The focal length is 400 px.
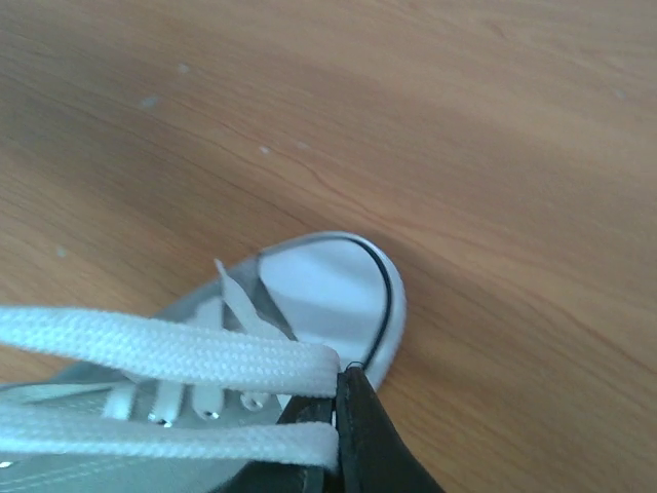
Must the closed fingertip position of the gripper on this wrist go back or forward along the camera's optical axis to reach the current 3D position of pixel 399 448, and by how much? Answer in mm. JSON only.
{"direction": "back", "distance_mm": 38}

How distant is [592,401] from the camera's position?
18.4cm

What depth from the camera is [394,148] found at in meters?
0.255

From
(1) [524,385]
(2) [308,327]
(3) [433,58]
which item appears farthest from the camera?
(3) [433,58]

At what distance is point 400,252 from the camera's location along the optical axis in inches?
8.79

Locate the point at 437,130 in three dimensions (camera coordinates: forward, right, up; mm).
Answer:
(260, 70, 74)

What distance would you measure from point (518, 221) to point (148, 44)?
303mm

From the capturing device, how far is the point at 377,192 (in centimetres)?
24.1

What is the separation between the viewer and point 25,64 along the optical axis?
1.024 ft

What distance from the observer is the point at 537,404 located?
0.185m

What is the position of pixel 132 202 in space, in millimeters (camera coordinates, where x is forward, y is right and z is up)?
(248, -122, 27)

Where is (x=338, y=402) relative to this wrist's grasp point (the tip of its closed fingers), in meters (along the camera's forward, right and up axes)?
(-0.023, 0.001, 0.006)

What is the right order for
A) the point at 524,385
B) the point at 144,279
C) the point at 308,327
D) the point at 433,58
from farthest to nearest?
the point at 433,58, the point at 144,279, the point at 524,385, the point at 308,327

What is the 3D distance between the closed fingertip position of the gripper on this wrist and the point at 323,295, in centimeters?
7.8

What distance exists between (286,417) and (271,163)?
207 millimetres

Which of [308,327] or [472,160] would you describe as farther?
[472,160]

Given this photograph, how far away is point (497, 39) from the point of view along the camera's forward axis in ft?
0.970

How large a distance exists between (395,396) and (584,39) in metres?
0.289

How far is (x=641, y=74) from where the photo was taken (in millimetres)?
273

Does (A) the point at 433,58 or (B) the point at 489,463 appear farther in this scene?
(A) the point at 433,58

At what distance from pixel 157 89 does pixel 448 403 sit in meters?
0.280

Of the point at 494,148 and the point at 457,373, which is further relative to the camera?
the point at 494,148

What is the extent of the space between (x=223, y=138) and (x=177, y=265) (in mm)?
93

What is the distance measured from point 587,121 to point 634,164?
0.040m

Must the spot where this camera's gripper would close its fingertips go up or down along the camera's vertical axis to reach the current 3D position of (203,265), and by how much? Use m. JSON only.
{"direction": "up", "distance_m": 0.023}

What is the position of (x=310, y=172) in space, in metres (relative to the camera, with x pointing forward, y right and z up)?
(0.251, -0.012, 0.046)

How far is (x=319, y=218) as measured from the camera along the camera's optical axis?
0.774 feet
